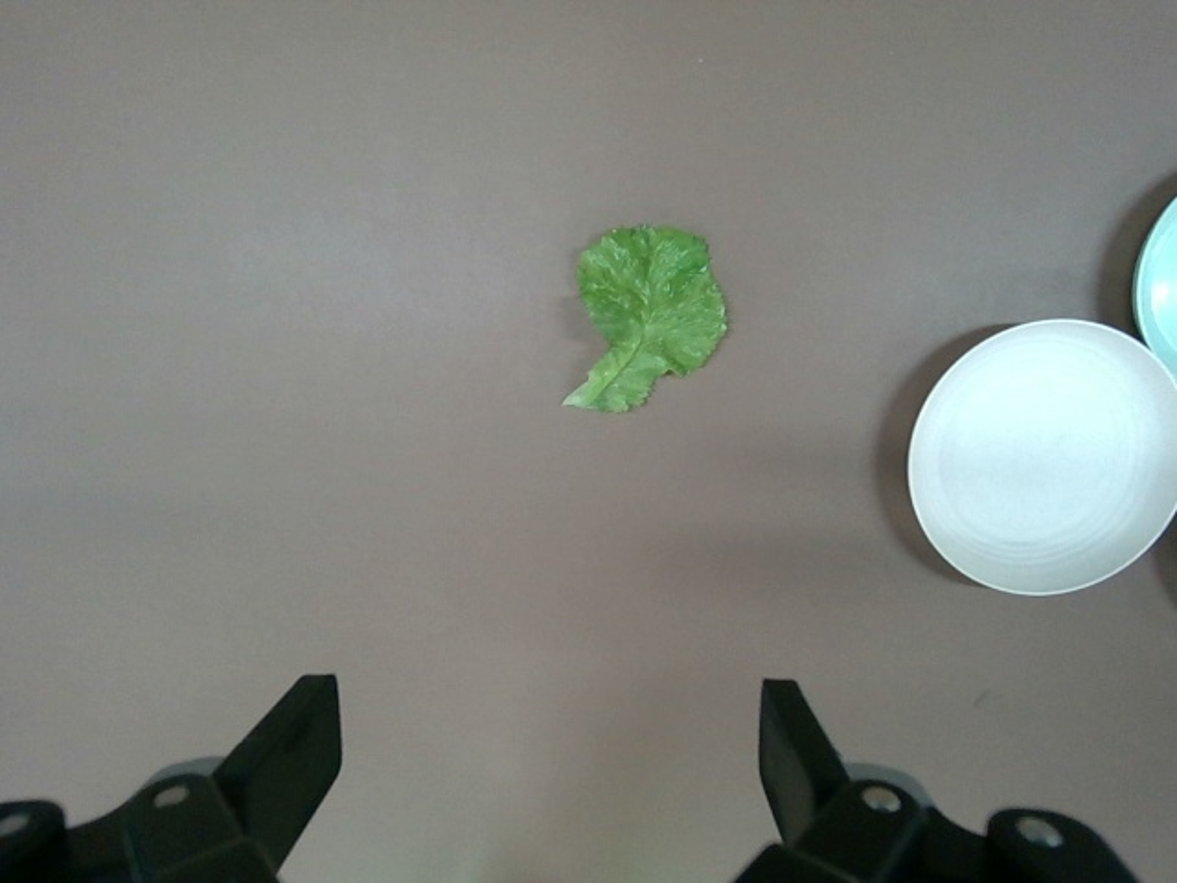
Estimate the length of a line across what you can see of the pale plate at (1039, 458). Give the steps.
Physical size ≈ 22.4 cm
Edges: (1042, 322), (1042, 593)
Apparent size = 593 - 322 = 271 px
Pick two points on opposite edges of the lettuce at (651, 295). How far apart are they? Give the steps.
Physical size ≈ 14.4 cm
Edges: (640, 404), (659, 226)
Apparent size = √((659 - 640)² + (404 - 226)²) = 179 px
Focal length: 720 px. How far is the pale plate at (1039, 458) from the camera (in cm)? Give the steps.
Depth = focal length · physical size / apparent size = 720 · 22.4 / 271 = 59.5 cm
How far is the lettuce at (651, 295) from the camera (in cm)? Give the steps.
Depth = focal length · physical size / apparent size = 720 · 14.4 / 179 = 57.9 cm
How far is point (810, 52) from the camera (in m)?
0.557
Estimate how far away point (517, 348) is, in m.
0.598
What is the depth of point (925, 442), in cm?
58.7
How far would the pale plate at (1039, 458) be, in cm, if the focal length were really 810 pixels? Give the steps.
Depth = focal length · physical size / apparent size = 810 · 22.4 / 271 = 67.0 cm
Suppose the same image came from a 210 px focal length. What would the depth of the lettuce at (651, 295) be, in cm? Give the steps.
Depth = focal length · physical size / apparent size = 210 · 14.4 / 179 = 16.9 cm
